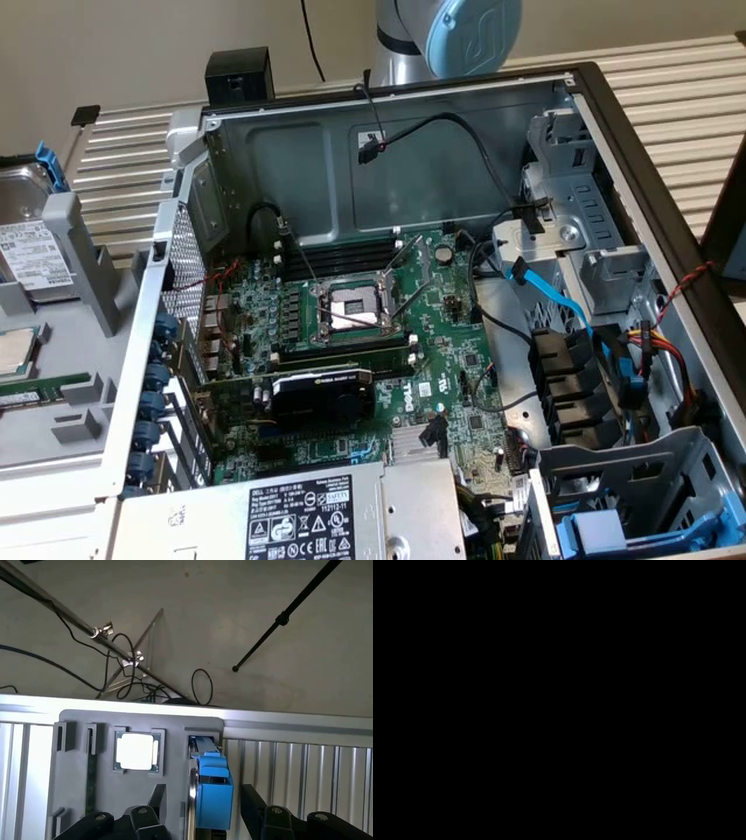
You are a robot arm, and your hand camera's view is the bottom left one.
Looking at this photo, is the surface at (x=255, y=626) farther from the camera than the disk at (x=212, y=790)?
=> Yes.
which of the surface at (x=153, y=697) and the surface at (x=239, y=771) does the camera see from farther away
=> The surface at (x=153, y=697).
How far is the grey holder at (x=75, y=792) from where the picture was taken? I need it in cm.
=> 28.3 centimeters.
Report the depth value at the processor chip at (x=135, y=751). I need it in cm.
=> 26.9 centimeters.
